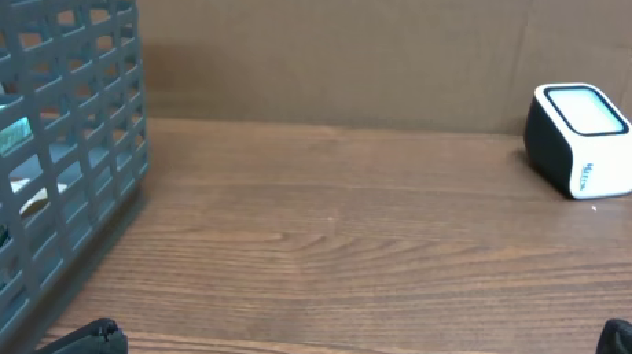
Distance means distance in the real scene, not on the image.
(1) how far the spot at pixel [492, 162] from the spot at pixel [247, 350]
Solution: 0.372 m
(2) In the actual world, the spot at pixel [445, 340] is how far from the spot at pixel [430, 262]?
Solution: 0.082 m
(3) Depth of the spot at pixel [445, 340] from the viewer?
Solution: 0.299 m
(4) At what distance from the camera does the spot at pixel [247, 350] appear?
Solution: 0.298 m
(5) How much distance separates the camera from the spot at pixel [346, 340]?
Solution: 0.302 m
